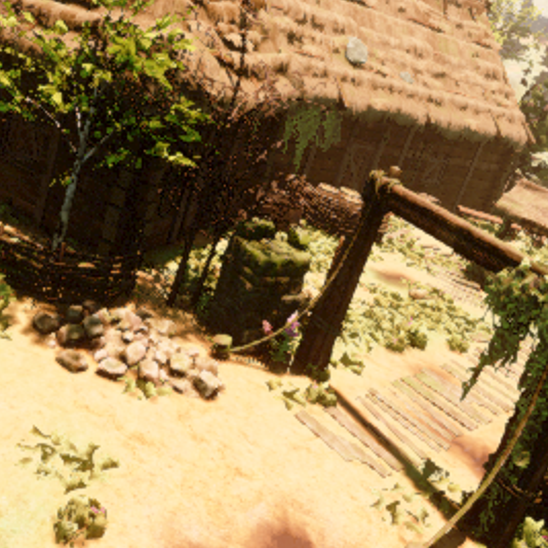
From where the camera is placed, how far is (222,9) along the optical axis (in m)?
13.3

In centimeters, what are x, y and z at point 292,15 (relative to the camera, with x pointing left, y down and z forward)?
(-53, -758, 1844)

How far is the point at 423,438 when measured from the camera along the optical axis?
1080 cm

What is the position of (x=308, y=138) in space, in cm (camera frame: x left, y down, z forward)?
(-101, -410, 1931)

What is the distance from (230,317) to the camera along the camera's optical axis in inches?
444

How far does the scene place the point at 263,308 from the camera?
36.6 feet

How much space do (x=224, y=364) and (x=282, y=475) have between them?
2430mm

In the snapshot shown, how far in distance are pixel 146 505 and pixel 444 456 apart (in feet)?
16.4

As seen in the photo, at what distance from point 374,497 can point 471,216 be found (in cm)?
1871

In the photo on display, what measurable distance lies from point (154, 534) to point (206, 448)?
1.67 meters

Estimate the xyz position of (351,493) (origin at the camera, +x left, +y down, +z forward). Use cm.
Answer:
(-99, 281, 910)

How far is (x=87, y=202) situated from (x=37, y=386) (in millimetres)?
5097

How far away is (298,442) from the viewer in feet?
31.8

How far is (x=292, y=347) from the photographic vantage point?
437 inches

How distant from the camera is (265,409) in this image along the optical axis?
33.3 feet

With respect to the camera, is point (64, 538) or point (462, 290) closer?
point (64, 538)

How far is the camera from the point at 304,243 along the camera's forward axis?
11293 mm

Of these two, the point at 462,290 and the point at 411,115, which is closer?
the point at 462,290

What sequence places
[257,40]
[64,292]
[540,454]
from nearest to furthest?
[540,454] → [64,292] → [257,40]

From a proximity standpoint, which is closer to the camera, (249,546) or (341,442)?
(249,546)

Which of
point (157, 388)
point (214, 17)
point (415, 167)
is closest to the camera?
point (157, 388)

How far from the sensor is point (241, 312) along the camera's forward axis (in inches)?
435

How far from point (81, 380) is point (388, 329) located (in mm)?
6679
